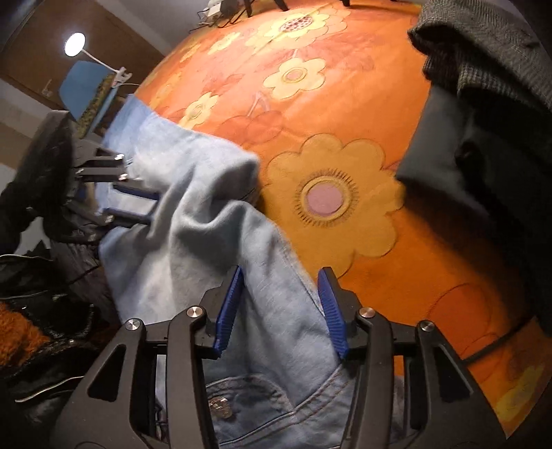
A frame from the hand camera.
**Question:** Along the viewing direction, how far away is point (265, 280)?
**Answer:** 112 mm.

**Question:** What's the range from the camera to point (334, 65)?
**Answer:** 168 mm.

**Question:** Is point (444, 184) more remote from the camera than point (333, 231)? (yes/no)
**Answer:** No.

**Question:** Give me the depth of point (431, 93).
**Answer:** 107 mm.

